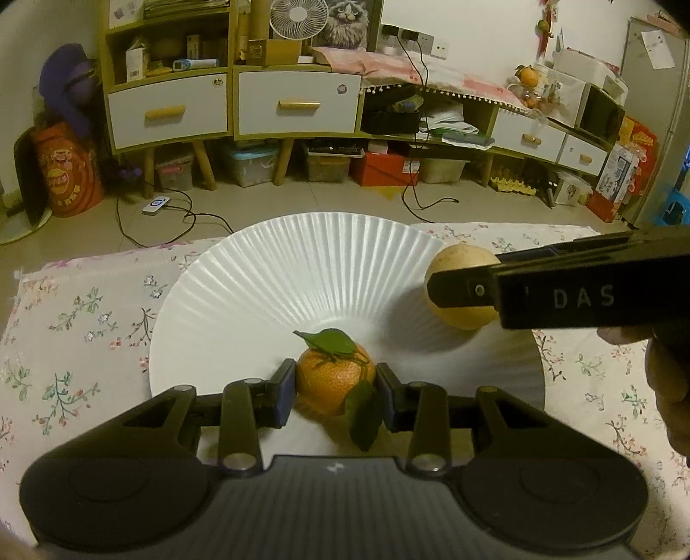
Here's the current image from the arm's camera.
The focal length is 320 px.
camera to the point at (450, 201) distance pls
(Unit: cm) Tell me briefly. The z-distance from the camera to the point at (450, 201) is 109.6 cm.
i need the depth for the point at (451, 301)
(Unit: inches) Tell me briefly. The range from the camera to the point at (451, 301) is 5.6 in.
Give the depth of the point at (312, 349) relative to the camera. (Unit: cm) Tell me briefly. The point at (312, 349) lies at roughly 15.5 cm from the camera.
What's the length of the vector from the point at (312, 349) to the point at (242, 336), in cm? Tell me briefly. The Euclidean distance from the point at (312, 349) to the point at (242, 336) measures 4.7 cm.
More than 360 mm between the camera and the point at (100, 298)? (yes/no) no
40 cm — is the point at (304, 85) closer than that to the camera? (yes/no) no
